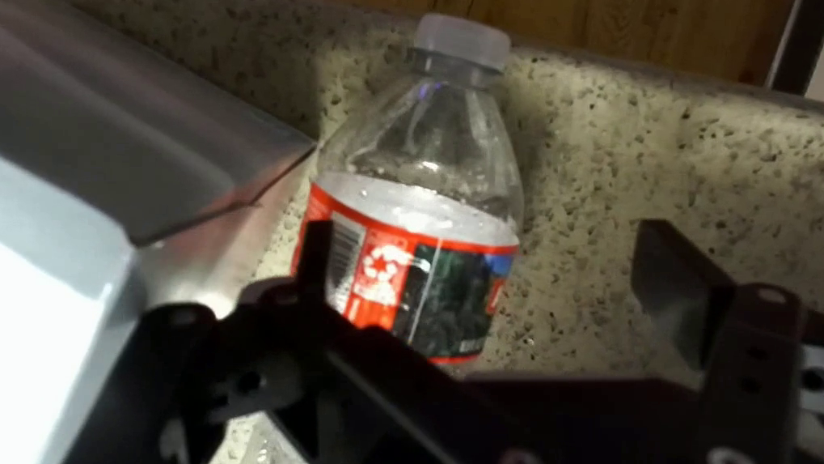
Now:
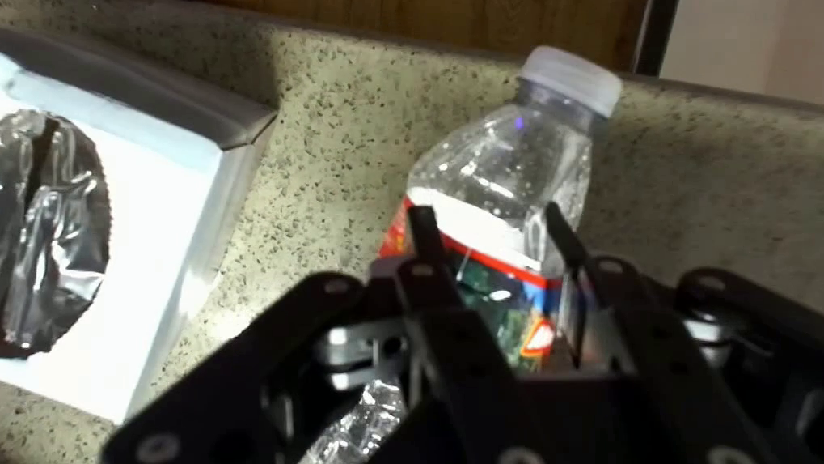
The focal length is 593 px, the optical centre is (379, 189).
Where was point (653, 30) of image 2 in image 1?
[790, 64]
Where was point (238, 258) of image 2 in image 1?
hidden
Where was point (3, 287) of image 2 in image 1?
out of view
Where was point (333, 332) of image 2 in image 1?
moved
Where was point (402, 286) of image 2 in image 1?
on the gripper
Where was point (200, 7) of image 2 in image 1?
out of view
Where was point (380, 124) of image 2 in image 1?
hidden
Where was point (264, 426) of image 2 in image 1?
on the gripper
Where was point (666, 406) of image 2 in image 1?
on the gripper
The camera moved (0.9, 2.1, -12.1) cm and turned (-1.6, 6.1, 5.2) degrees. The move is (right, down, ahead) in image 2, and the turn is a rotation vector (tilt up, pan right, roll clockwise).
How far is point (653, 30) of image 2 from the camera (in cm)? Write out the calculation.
Match in image 1: (790, 64)
Lens distortion: small
Corrected for the turn = (790, 64) rotated by (1.6, -6.1, -5.2) degrees = (692, 23)
Disparity in x = 692 − 653 = 39 px
Pixels from centre = 692 − 379 = 313 px
Depth = (focal length × move right − pixels from centre × move ahead) / disparity = (593 × 0.9 − 313 × (-12.1)) / 39 = (533.7 − (-3787.3)) / 39 = 4321 / 39 = 110.8 cm
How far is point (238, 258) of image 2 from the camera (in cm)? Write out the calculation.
Match in image 1: hidden, so can't triangulate
Estimated depth ≈ 35.5 cm
